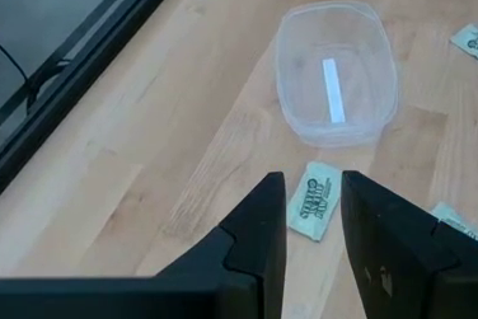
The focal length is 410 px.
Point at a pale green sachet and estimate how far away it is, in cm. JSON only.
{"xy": [314, 201], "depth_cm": 32.2}
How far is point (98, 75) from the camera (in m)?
0.44
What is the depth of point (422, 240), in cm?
6.8
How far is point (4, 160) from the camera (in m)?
0.37
